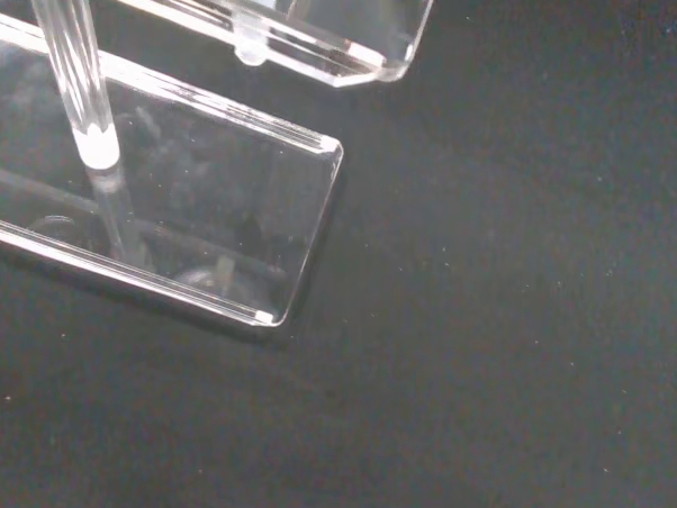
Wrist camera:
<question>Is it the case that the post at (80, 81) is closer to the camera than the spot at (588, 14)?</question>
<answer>Yes.</answer>
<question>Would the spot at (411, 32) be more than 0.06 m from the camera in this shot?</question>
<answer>Yes.</answer>
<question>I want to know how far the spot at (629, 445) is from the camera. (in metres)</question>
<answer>Maybe 0.307 m.</answer>
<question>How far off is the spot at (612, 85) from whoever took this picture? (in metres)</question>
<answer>It's about 0.373 m away.</answer>
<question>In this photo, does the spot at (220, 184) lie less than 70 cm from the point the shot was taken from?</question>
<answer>Yes.</answer>
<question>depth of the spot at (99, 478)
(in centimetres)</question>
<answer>26.1 cm or so.</answer>
